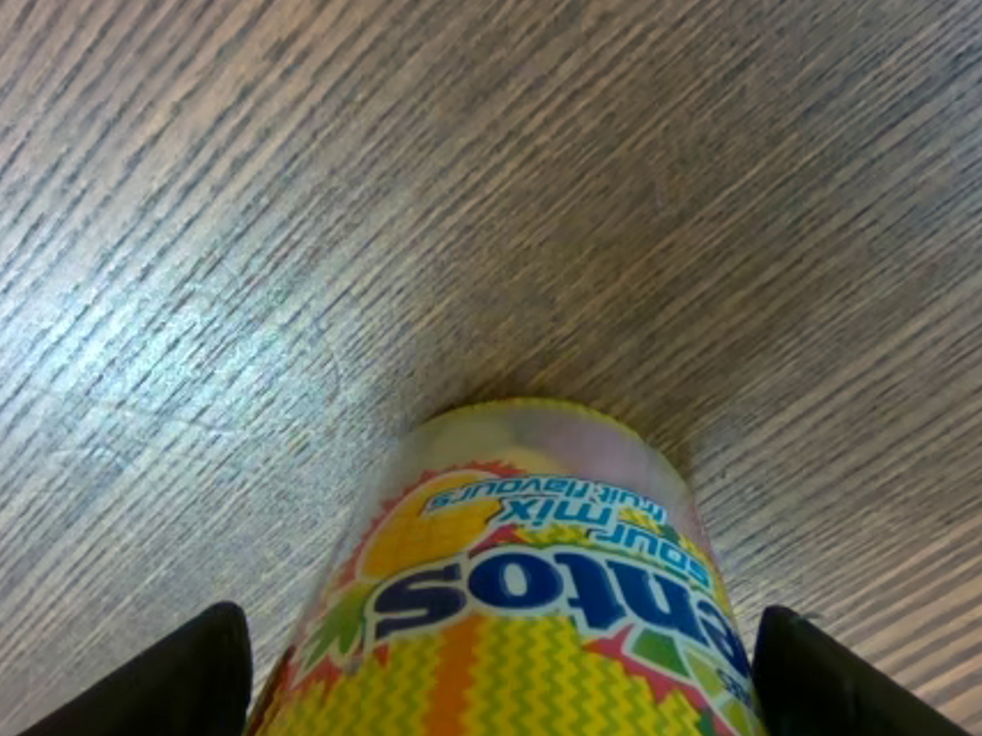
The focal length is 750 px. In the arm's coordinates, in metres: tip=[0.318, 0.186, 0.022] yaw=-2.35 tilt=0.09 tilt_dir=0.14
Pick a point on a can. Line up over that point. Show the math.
Can: at (516, 652)
Spot straight below the gripper: (516, 499)
Error right in the image: about 0.003 m
Error up in the image: about 0.020 m (measured in the arm's xy plane; from this camera angle, the point appears below the landing spot)
Image right, in the arm's axes = (cos(yaw), sin(yaw)) = (cos(-2.35), sin(-2.35)) = (-0.703, -0.711)
Image up, in the arm's axes = (-sin(yaw), cos(yaw)) = (0.711, -0.703)
Move = error right * image right + error up * image up = 0.003 * (-0.703, -0.711) + 0.020 * (0.711, -0.703) = (0.012, -0.016) m
New position = tip + move = (0.318, 0.186) + (0.012, -0.016) = (0.330, 0.170) m
Distance to move = sqrt(0.012^2 + (-0.016)^2) = 0.02000 m
Lined up to begin with (within 0.02 m)? 0.02000 >= 0.02, so no
